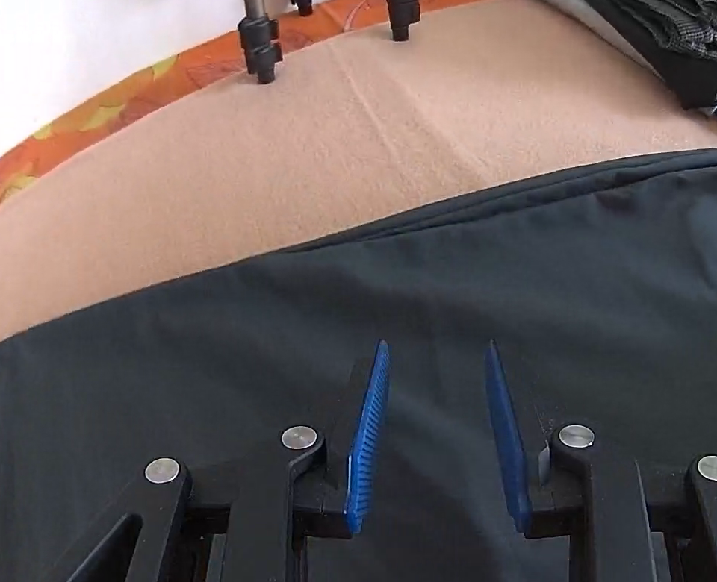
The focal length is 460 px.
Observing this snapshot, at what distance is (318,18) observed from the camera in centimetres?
31.7

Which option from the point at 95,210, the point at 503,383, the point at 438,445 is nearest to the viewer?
the point at 503,383

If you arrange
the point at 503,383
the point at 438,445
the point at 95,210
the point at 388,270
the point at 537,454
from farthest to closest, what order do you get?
1. the point at 95,210
2. the point at 388,270
3. the point at 438,445
4. the point at 503,383
5. the point at 537,454

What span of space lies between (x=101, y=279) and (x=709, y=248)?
12.30 inches

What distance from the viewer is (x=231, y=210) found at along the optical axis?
0.751 feet

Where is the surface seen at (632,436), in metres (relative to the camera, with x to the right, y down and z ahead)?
(0.100, 0.059, 0.145)

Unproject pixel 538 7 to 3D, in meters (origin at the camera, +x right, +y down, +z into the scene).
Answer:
(0.141, -0.231, 0.300)

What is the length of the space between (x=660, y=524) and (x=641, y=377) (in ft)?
0.373

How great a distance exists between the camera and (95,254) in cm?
23.0

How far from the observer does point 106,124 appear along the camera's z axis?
290 millimetres

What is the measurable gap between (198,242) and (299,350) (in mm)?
81

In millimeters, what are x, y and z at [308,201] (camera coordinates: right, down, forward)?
(-26, -44, 225)

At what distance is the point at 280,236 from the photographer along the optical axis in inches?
8.53

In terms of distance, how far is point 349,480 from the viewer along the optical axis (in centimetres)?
7.6

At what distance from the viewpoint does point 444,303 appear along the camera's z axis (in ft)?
0.622

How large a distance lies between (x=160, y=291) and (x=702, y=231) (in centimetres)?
26.8

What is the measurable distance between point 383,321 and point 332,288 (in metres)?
0.027

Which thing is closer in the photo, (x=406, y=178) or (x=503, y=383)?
(x=503, y=383)

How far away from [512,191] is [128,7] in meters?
0.315

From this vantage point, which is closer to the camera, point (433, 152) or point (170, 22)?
point (433, 152)

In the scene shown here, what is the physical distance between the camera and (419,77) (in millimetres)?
262

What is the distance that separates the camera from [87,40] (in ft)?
0.906

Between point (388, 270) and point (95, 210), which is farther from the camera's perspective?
point (95, 210)
